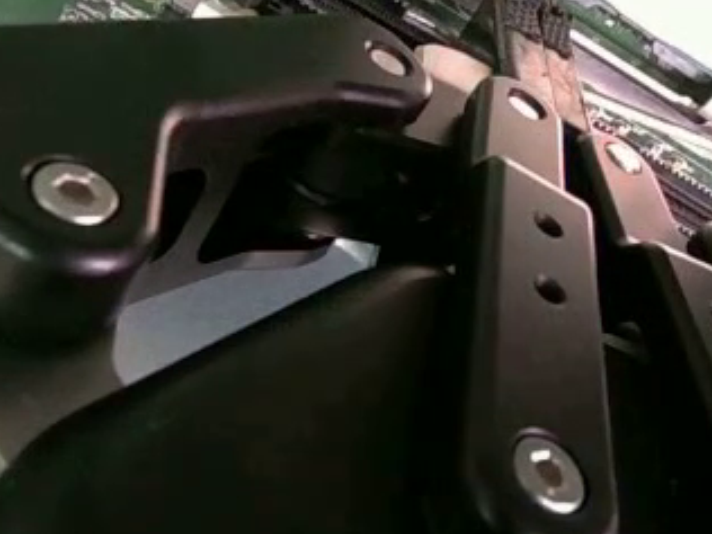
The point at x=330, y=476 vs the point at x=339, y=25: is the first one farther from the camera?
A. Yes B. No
B
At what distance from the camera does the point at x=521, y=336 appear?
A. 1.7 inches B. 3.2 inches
B
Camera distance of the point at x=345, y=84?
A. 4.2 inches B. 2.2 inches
A
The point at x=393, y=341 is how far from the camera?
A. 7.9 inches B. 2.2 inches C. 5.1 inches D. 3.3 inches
D
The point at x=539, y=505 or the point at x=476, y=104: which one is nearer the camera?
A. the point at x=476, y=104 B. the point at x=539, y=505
B
